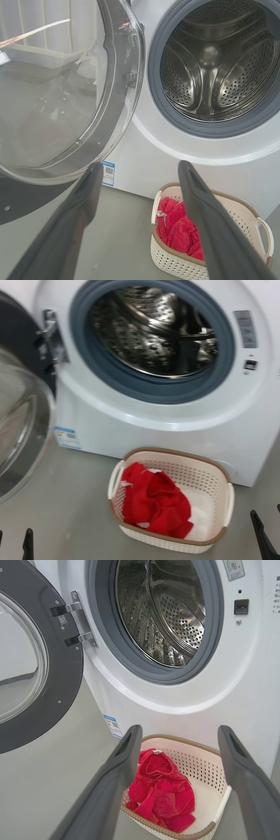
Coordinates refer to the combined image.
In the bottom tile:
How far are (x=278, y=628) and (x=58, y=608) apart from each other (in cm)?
48.6

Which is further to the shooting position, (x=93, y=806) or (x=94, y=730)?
(x=94, y=730)

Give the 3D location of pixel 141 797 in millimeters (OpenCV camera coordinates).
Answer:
(3, 243, 464)

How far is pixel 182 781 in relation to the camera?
19.22 inches

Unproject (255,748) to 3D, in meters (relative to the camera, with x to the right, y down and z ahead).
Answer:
(0.266, 0.113, 0.401)

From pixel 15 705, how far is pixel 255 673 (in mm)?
546

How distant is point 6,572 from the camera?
44.5 centimetres

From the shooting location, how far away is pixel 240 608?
0.301 m

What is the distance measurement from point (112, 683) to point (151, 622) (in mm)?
349

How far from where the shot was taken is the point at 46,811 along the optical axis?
646mm

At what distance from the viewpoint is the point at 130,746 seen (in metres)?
0.090

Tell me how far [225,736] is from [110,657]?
20.95 inches

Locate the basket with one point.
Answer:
[209,762]

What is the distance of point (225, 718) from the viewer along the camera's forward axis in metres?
0.410

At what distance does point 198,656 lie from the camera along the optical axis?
1.289ft

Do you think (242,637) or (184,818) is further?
(184,818)

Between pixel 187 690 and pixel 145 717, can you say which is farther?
pixel 145 717

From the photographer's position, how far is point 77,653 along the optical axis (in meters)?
0.567
